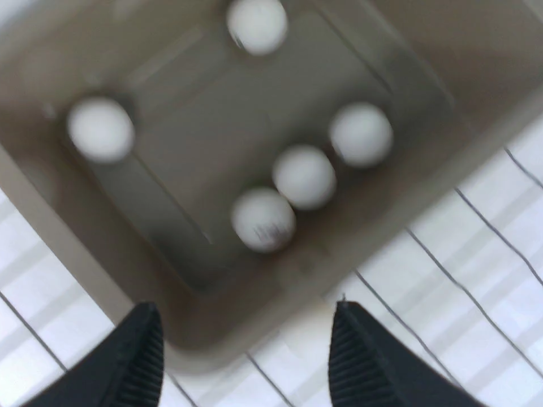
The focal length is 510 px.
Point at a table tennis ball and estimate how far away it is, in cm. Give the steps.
Position in the image: (305, 176)
Edge pixels: (282, 153), (328, 200)
Apparent span = √((328 - 282)² + (200 - 153)²) = 66 px
Actual span ≈ 4.5 cm
Distance = focal length × actual span / apparent span = 510 × 4.5 / 66 = 34.8 cm
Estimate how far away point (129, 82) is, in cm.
34.2
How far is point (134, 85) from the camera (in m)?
0.345
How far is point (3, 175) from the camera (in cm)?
25.1
